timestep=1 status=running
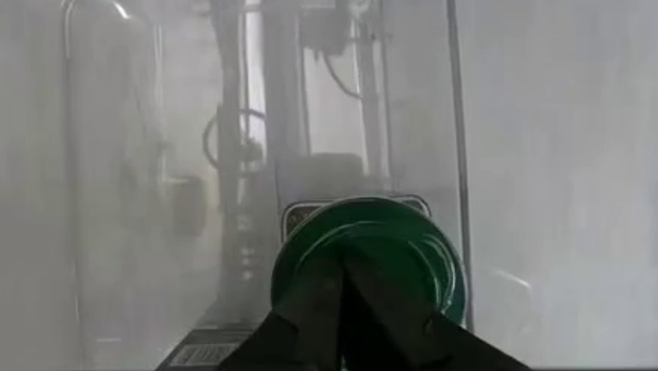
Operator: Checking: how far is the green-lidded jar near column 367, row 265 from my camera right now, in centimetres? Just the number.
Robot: 9.7
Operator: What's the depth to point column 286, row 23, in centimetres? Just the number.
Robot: 21.2
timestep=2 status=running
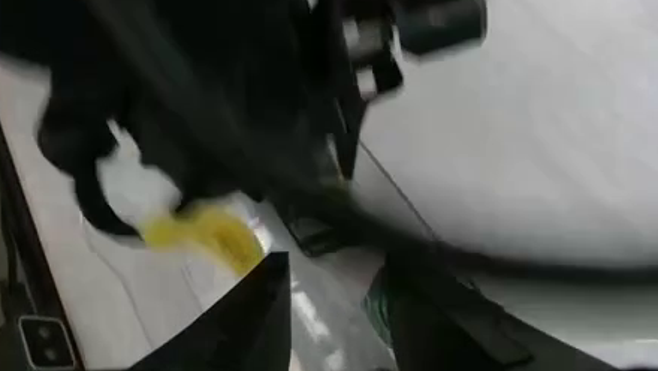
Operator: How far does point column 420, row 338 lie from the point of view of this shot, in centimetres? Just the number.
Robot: 8.4
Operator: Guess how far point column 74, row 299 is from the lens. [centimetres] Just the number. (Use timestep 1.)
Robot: 21.3
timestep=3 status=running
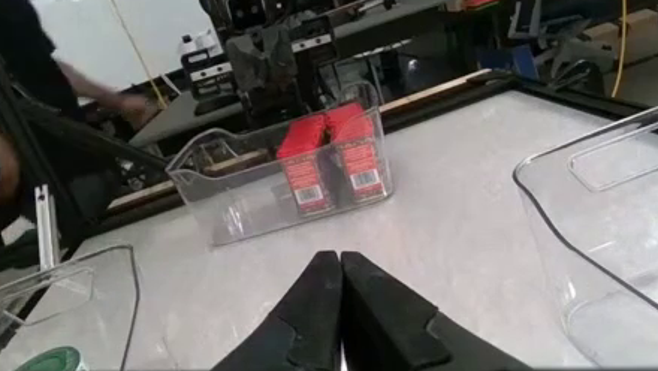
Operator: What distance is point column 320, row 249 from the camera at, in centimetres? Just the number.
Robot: 49.6
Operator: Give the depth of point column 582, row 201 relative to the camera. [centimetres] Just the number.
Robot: 43.4
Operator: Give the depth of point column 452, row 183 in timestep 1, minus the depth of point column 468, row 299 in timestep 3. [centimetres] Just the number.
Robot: -14.5
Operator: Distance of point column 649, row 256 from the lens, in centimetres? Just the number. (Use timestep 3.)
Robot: 34.7
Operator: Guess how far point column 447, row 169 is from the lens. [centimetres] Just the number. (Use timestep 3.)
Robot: 57.8
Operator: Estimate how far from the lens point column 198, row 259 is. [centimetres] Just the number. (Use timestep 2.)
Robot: 37.3
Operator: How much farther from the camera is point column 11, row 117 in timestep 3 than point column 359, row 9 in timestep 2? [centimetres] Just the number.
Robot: 48.3
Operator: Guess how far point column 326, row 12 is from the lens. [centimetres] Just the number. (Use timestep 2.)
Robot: 19.3
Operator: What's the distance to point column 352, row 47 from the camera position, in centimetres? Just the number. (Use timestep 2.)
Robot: 19.5
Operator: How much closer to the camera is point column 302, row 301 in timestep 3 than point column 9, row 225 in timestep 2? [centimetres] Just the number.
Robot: 33.4
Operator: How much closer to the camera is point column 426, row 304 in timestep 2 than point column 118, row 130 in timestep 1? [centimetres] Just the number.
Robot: 13.0
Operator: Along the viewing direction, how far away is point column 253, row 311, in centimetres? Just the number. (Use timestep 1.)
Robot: 21.4
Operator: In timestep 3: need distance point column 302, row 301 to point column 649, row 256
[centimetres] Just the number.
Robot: 35.1
